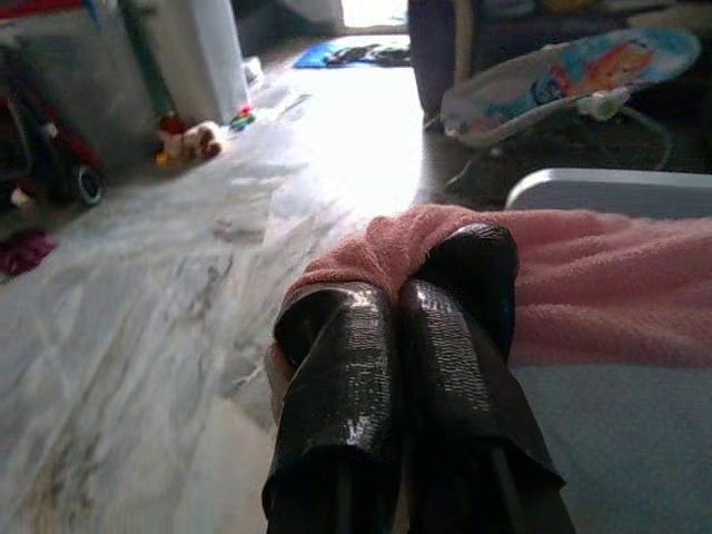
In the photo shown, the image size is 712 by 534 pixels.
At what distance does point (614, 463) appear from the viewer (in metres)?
0.083

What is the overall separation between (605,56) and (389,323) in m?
1.564

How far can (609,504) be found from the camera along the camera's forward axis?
8.1 centimetres

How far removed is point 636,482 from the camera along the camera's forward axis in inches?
3.23

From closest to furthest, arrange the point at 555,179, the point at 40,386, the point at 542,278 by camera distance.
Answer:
the point at 542,278, the point at 555,179, the point at 40,386

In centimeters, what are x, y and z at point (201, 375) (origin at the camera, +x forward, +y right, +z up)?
(100.0, -35.2, -23.6)

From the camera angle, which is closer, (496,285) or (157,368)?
(496,285)

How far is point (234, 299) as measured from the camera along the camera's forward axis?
3.776ft

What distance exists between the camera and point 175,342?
1074 millimetres

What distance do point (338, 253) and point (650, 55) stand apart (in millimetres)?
1473

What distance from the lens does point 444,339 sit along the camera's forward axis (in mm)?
67

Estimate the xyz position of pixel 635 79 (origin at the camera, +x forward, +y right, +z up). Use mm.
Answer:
(1191, 721, 499)

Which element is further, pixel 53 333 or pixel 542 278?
pixel 53 333

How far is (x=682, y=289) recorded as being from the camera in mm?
99

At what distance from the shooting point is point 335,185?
147.2 centimetres

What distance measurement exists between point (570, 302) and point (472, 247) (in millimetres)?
30

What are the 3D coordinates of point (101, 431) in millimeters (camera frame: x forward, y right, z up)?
(929, -534, -333)

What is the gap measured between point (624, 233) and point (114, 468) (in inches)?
39.79

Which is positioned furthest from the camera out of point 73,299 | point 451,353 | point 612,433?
point 73,299

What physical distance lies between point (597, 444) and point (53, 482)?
107.5cm

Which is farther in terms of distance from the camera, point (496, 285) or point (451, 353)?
point (496, 285)

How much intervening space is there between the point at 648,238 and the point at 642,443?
2.47 inches

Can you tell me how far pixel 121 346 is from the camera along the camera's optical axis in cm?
107.9
